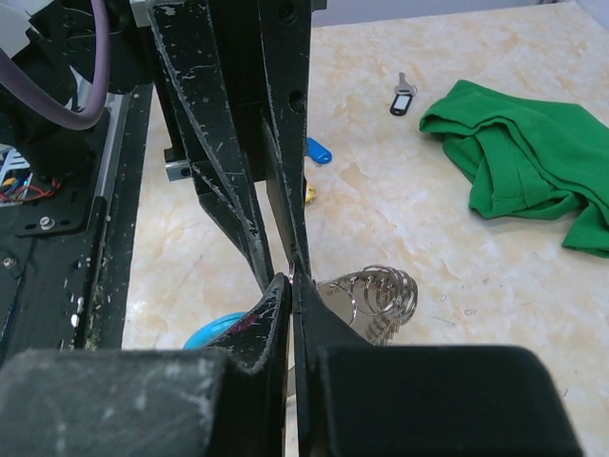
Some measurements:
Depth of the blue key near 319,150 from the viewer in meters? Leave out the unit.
0.440

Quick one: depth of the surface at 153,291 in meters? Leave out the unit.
0.352

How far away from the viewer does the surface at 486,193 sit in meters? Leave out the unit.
0.374

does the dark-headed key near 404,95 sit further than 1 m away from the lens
no

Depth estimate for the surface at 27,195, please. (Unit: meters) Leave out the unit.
0.406

